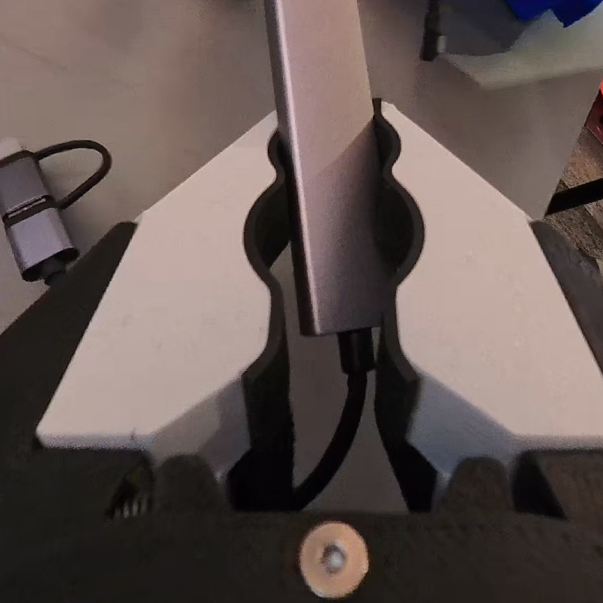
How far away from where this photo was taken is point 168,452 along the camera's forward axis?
69mm

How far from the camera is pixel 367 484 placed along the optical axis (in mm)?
258

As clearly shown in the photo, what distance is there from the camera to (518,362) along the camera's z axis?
2.88 inches

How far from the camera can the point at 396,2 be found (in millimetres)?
311

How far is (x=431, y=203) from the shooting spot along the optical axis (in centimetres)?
9.6

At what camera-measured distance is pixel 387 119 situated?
0.116m

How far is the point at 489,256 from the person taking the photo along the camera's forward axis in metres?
0.086

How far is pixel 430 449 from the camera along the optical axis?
7.7 centimetres

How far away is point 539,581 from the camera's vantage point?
0.054 metres
